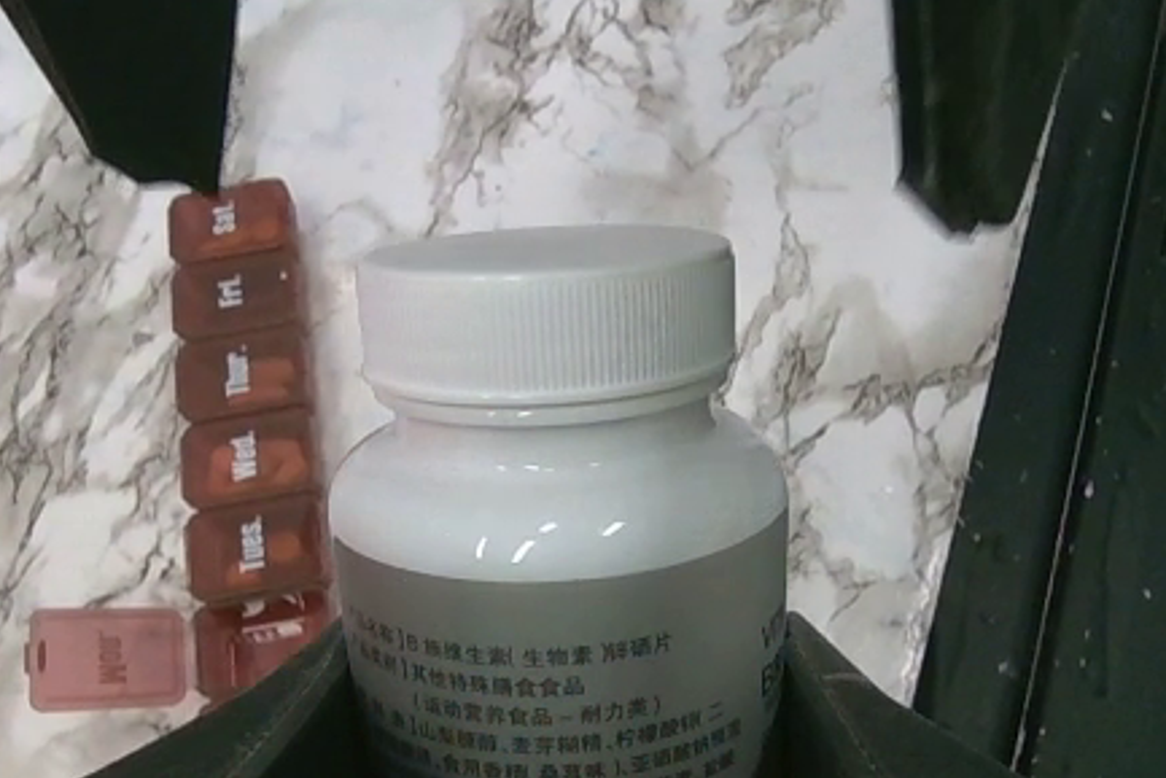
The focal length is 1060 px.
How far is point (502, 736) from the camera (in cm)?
10.0
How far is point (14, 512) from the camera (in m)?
0.33
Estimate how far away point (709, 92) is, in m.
0.39
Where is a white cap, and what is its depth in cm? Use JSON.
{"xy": [607, 310], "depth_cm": 9.3}
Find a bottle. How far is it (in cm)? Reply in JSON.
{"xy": [558, 534], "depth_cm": 9.5}
